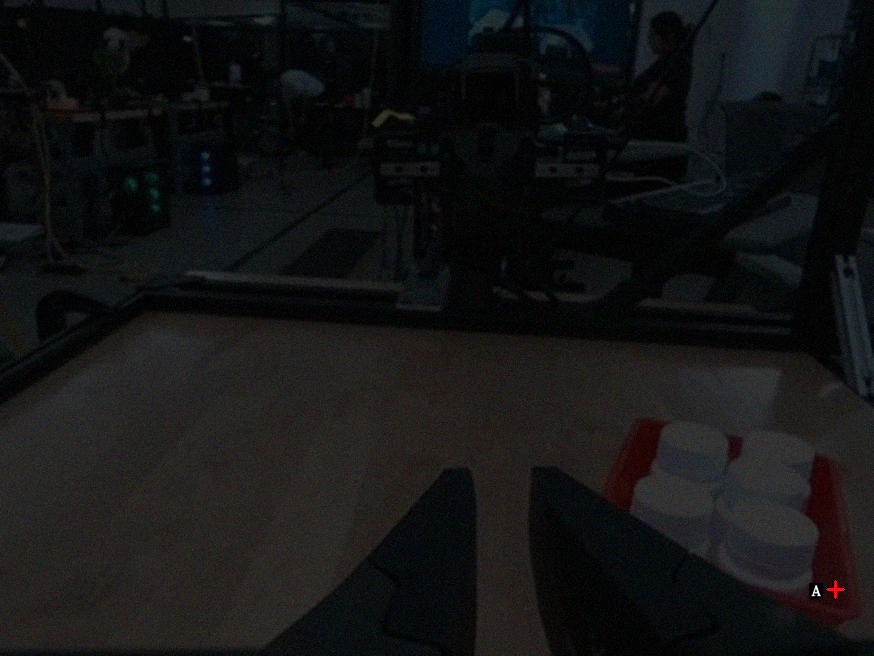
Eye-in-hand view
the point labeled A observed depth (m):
0.28
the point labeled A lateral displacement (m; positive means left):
-0.15
